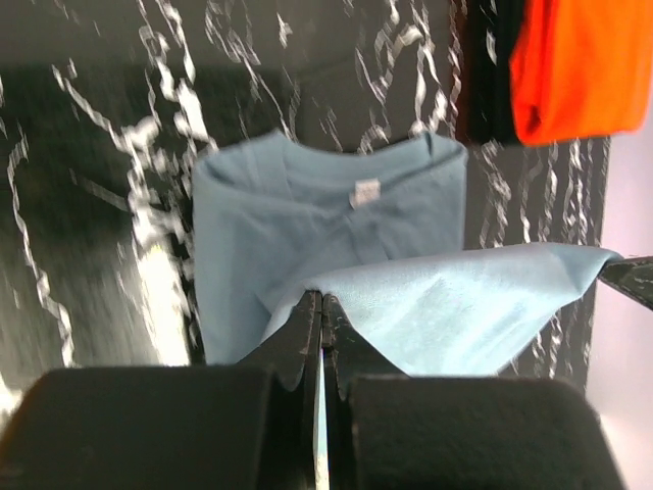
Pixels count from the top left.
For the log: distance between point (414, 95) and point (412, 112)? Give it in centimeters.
1.4

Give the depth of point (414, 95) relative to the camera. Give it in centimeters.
33.1

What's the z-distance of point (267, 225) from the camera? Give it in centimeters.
26.3

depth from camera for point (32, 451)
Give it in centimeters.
3.0

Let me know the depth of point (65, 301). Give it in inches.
8.5

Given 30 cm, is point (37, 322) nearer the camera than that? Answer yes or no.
yes

